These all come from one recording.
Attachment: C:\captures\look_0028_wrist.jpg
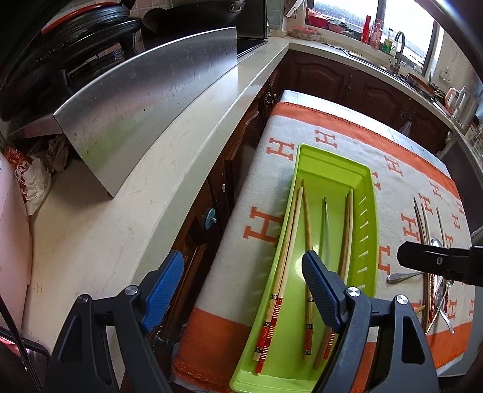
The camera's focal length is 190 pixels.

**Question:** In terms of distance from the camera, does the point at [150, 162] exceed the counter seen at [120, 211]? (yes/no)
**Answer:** yes

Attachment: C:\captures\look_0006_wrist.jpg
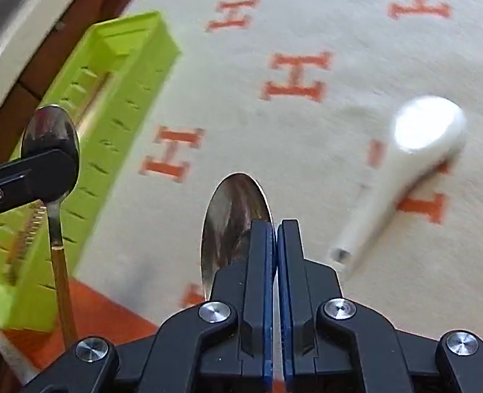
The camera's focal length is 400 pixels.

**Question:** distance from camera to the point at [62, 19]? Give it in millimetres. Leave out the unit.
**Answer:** 442

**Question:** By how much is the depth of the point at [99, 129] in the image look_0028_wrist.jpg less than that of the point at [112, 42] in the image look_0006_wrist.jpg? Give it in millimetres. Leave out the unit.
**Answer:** 289

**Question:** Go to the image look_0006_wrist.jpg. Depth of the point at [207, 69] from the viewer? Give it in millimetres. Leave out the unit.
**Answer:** 317

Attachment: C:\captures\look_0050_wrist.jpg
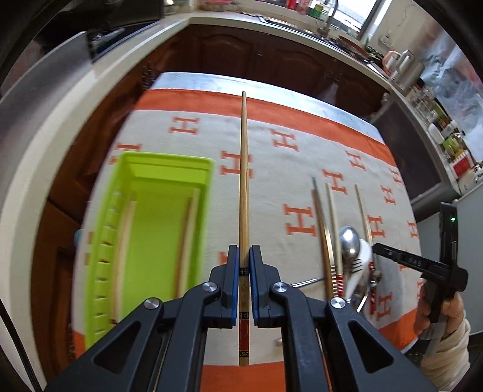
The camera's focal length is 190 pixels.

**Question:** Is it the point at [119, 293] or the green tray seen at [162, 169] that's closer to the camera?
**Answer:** point at [119, 293]

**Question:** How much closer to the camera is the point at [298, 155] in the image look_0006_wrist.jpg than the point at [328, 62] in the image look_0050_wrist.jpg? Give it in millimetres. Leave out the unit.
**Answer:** 379

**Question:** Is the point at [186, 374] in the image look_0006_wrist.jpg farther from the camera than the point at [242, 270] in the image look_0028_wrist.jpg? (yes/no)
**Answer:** no

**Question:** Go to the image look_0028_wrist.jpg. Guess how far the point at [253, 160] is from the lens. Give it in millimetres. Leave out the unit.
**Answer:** 289

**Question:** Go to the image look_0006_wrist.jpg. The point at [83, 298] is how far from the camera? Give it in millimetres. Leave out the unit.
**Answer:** 274

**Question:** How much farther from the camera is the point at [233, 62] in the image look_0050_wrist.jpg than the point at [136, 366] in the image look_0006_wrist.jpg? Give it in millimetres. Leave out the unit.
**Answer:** 594

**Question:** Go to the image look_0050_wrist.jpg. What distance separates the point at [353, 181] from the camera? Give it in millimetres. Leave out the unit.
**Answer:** 308

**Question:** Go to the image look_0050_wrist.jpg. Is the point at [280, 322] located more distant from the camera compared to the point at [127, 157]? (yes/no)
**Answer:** no

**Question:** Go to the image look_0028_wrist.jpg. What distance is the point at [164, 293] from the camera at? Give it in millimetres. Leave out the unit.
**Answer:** 79

